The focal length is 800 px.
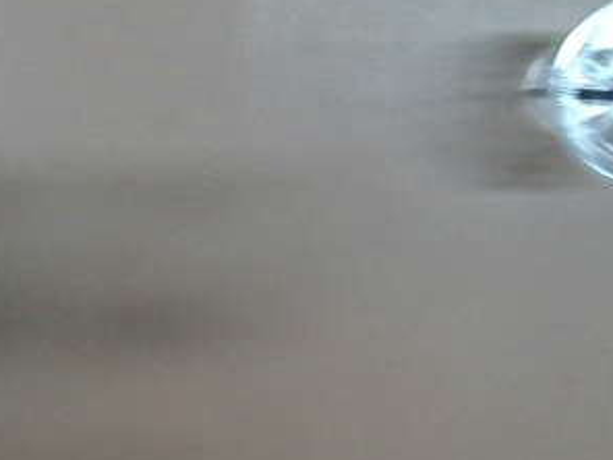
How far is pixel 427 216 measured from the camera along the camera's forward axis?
56.7cm

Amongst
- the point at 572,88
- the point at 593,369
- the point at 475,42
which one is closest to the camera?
the point at 572,88

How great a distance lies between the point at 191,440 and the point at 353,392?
128mm

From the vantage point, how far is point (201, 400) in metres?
0.597

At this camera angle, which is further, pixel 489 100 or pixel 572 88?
pixel 489 100

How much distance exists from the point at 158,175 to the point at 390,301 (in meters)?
0.188

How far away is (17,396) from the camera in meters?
0.603

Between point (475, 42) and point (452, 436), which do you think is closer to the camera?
point (475, 42)

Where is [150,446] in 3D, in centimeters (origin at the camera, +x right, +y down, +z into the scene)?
(-12.1, 16.7, 60.6)

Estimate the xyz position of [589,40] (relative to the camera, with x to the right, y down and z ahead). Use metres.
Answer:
(0.134, -0.091, 0.401)

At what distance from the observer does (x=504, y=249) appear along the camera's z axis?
570 mm

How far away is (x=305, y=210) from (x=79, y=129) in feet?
0.563

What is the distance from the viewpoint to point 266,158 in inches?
22.18

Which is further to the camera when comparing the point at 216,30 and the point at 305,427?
the point at 305,427

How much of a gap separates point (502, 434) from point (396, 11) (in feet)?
1.011

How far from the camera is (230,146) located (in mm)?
563

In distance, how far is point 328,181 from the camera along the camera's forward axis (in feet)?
1.855

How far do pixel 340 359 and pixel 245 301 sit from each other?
81 mm

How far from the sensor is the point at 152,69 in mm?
555

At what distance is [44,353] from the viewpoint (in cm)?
59.5

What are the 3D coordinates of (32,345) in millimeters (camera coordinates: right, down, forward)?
(-210, 88, 595)

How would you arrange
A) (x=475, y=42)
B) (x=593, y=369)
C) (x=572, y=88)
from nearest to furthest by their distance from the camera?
(x=572, y=88) → (x=475, y=42) → (x=593, y=369)

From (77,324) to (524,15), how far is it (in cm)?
38.2
